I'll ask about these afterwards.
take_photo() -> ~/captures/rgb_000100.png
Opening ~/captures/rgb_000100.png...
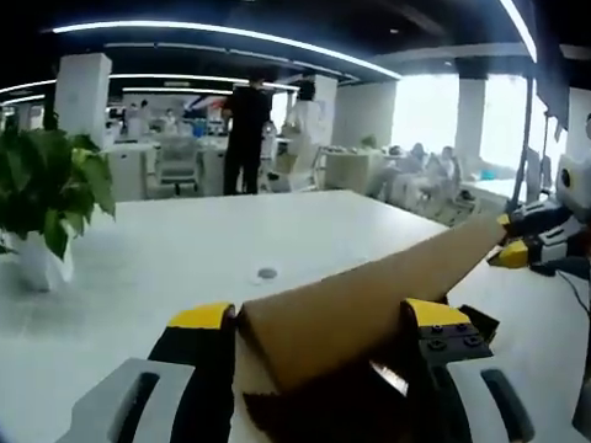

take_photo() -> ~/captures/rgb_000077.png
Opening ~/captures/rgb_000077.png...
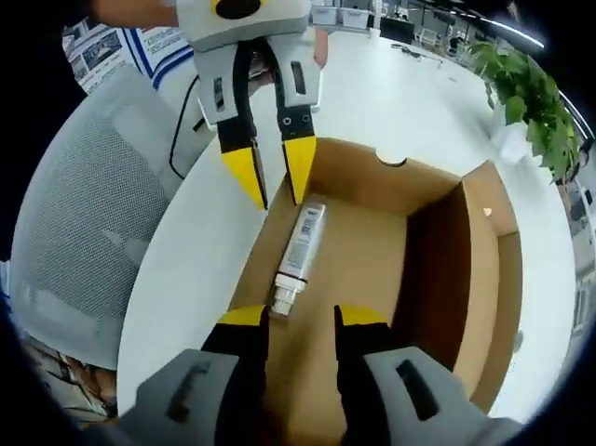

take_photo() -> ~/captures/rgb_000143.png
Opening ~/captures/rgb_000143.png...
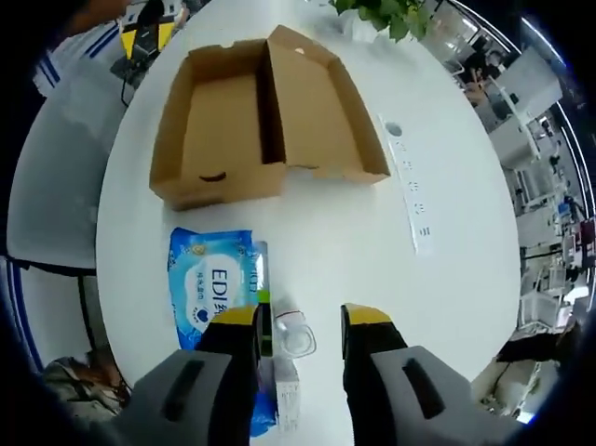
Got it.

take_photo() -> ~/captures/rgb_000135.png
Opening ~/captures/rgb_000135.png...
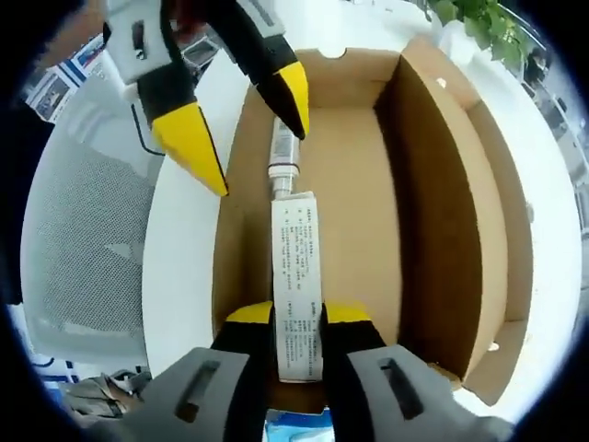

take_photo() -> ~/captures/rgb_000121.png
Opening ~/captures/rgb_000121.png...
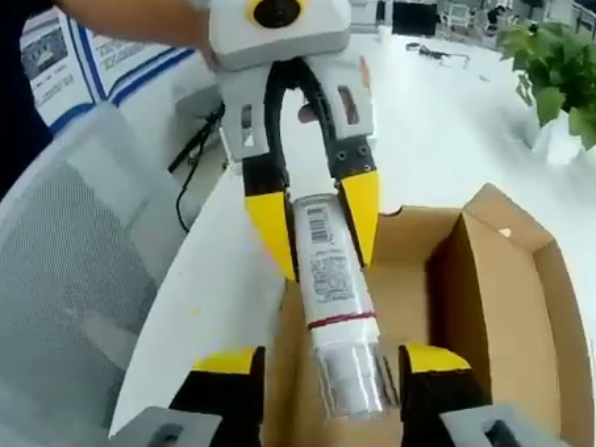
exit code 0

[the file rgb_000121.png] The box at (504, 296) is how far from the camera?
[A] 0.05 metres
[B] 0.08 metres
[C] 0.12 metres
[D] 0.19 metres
[D]
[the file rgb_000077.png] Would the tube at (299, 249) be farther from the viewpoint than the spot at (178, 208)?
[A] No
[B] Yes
[A]
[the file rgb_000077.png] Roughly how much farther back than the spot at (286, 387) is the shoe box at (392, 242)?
0.06 metres
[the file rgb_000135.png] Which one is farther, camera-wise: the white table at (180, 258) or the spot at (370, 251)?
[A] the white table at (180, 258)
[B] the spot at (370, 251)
[A]
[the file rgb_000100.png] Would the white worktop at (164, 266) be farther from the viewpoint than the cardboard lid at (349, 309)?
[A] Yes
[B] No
[A]
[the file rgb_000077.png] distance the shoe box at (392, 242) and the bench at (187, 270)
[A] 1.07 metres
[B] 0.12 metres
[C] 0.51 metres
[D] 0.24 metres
[D]
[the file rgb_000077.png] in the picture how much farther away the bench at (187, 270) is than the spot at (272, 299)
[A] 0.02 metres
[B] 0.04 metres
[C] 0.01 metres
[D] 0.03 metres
[B]
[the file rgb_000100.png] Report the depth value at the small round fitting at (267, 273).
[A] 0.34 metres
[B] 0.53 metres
[B]
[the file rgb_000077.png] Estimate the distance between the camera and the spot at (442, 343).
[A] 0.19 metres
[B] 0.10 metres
[B]
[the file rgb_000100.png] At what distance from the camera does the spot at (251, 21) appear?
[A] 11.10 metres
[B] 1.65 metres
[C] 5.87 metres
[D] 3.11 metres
[D]
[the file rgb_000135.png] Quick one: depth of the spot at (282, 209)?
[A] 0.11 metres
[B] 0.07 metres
[A]
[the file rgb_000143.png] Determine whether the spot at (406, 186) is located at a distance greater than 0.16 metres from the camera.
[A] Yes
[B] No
[A]
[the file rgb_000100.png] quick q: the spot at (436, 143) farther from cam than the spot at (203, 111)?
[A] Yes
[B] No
[B]
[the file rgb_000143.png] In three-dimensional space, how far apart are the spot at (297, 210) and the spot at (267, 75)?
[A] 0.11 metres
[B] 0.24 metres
[B]
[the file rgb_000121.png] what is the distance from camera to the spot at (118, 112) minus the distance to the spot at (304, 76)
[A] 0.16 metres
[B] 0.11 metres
[A]
